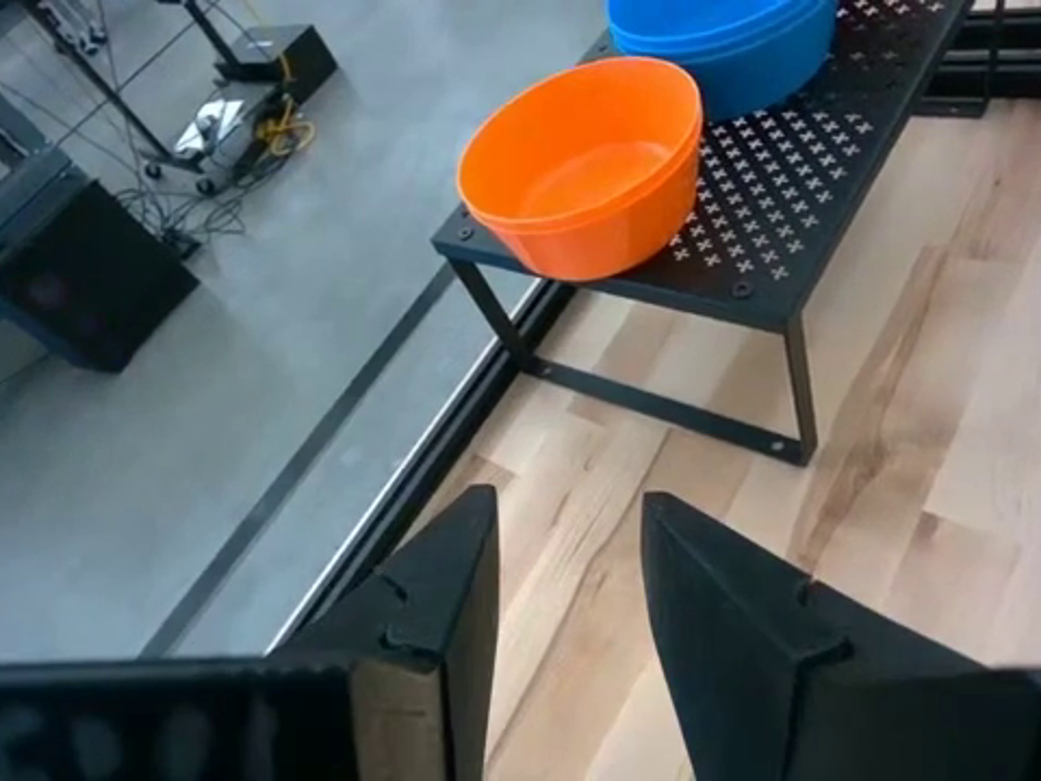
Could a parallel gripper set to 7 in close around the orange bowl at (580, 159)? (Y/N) Y
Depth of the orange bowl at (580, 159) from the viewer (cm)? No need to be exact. approximately 38 cm
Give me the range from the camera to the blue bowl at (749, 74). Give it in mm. approximately 343 mm
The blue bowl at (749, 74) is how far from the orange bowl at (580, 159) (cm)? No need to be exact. approximately 9 cm
